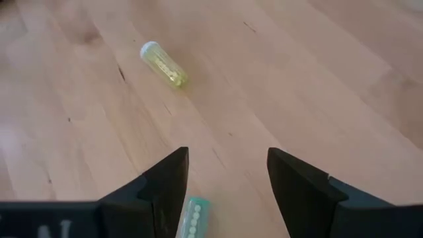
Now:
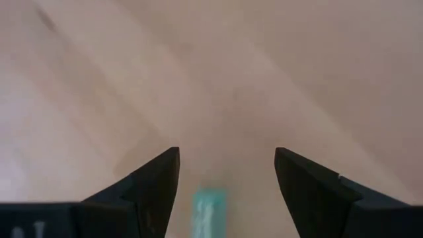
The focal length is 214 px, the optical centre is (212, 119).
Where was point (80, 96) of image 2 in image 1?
[132, 120]
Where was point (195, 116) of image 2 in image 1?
[202, 143]
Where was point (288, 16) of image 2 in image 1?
[270, 89]
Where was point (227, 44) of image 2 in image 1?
[230, 101]
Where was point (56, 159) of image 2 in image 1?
[103, 159]
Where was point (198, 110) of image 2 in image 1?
[205, 139]
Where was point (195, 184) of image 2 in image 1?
[194, 191]
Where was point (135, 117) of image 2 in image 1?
[163, 138]
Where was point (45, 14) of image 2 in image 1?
[125, 71]
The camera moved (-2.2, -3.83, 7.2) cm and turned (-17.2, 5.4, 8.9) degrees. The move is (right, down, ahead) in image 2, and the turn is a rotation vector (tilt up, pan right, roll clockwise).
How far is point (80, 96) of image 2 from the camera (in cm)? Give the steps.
In image 1: (132, 120)
Lens distortion: small
Without the rotation = (132, 120) rotated by (17.2, -5.4, -8.9) degrees = (101, 68)
Disparity in y = 68 - 96 = -28 px
Pixels from centre = 68 - 119 = -51 px
Depth = (focal length × move down - pixels from centre × move ahead) / disparity = (214 × (-3.83) - (-51) × 7.2) / (-28) = (-819.62 - (-367.2)) / (-28) = -452.42 / (-28) = 16.2 cm
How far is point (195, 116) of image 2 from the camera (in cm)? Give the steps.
In image 1: (202, 143)
Lens distortion: small
Without the rotation = (202, 143) rotated by (17.2, -5.4, -8.9) degrees = (180, 81)
Disparity in y = 81 - 116 = -35 px
Pixels from centre = 81 - 119 = -38 px
Depth = (focal length × move down - pixels from centre × move ahead) / disparity = (214 × (-3.83) - (-38) × 7.2) / (-35) = (-819.62 - (-273.6)) / (-35) = -546.02 / (-35) = 15.6 cm
